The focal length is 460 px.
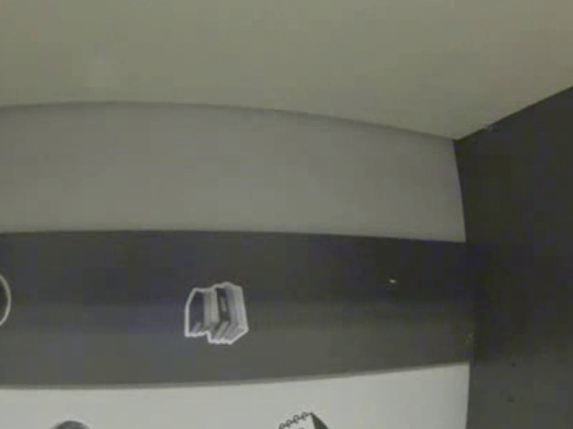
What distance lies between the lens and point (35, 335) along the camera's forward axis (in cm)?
27.0

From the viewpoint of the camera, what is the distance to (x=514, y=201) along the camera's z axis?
35.1 cm

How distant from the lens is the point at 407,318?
1.192 feet

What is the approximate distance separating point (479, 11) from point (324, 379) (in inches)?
12.43

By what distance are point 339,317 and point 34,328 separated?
0.762ft

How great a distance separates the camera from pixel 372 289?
359 mm

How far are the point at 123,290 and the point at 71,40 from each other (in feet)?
0.659

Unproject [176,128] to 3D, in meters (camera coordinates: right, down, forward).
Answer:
(-0.085, -0.080, 0.348)

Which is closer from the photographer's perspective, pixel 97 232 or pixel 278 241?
pixel 97 232

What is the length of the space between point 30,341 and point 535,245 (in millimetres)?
393

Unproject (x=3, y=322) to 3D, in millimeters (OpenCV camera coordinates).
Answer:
(-201, 79, 265)

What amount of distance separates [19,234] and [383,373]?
0.313 metres

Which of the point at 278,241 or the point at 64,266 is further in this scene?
the point at 278,241

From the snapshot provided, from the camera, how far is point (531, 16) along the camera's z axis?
8.83 inches

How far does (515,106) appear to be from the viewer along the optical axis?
34.3 cm

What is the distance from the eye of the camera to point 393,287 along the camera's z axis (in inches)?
14.42

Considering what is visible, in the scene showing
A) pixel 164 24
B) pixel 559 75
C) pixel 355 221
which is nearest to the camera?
pixel 164 24

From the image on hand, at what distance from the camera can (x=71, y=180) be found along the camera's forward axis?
1.019 feet

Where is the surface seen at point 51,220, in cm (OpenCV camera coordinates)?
(-17.0, -0.2, 29.8)

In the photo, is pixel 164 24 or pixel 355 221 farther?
pixel 355 221

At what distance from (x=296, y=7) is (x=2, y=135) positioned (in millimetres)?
243

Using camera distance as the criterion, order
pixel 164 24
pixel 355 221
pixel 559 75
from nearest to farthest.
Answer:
pixel 164 24 < pixel 559 75 < pixel 355 221

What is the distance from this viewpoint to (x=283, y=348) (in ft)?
1.061
